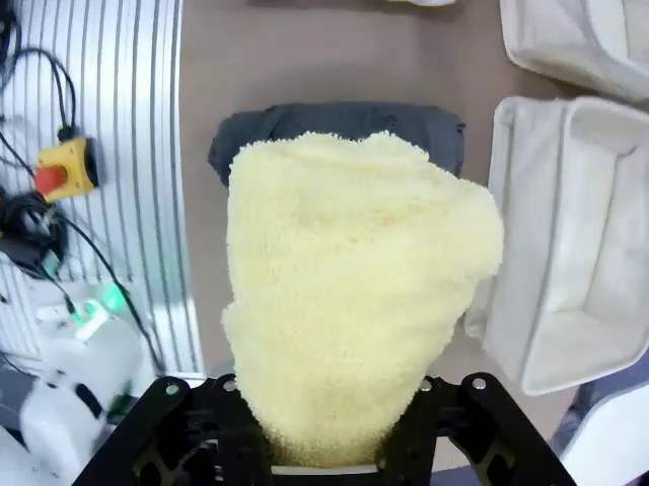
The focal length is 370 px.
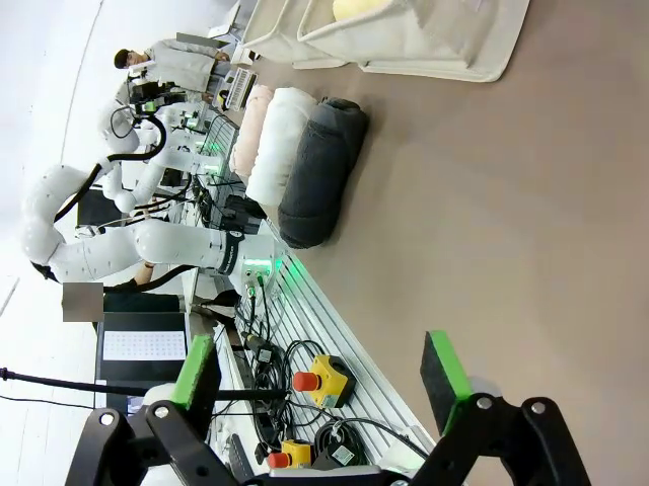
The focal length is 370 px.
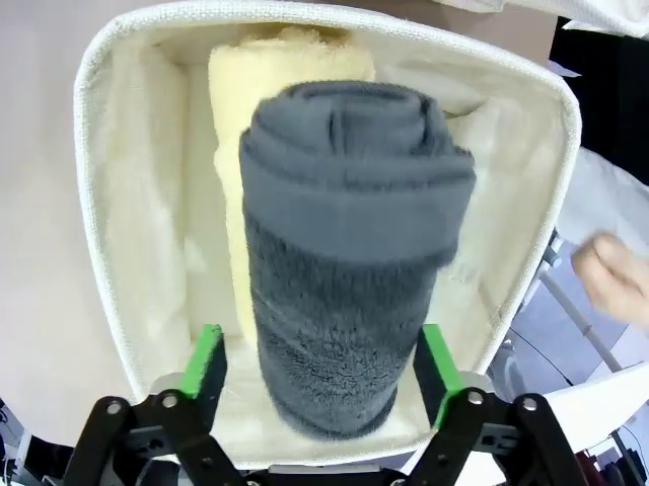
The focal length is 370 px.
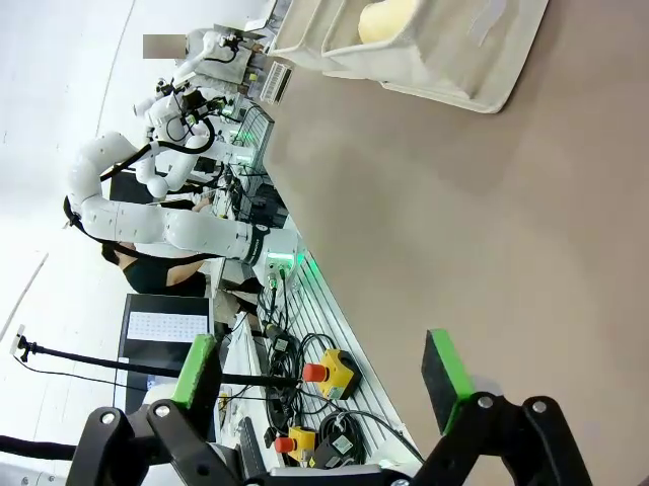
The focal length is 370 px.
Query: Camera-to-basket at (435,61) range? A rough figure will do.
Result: 28 centimeters.
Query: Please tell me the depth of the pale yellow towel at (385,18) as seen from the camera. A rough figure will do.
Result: 41 centimeters.
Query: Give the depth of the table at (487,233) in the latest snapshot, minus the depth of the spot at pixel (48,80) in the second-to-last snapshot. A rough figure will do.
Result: 14 centimeters.
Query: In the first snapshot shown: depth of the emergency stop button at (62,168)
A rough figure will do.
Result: 39 centimeters.
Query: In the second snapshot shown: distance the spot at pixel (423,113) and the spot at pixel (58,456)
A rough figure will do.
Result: 312 centimeters.
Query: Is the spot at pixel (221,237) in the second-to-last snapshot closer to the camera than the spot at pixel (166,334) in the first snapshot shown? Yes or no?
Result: Yes.
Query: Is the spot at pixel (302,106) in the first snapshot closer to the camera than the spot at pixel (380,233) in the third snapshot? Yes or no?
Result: No.
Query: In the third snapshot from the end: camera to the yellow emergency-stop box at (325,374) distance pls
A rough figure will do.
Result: 65 centimeters.
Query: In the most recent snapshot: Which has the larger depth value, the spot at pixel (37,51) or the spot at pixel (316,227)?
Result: The spot at pixel (37,51).
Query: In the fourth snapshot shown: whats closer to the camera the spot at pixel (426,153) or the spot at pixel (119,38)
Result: The spot at pixel (426,153).
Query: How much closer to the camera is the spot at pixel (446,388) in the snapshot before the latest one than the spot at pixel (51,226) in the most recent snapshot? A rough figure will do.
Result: 358 centimeters.
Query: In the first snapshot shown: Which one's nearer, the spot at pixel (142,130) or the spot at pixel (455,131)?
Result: The spot at pixel (455,131).
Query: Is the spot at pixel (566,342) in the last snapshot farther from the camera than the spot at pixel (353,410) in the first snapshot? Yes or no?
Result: Yes.
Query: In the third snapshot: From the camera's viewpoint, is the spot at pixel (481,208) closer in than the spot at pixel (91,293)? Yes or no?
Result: Yes.
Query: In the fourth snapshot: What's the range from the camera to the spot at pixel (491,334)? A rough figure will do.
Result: 29 centimeters.
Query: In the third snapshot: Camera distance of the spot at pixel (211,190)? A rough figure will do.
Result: 25 centimeters.
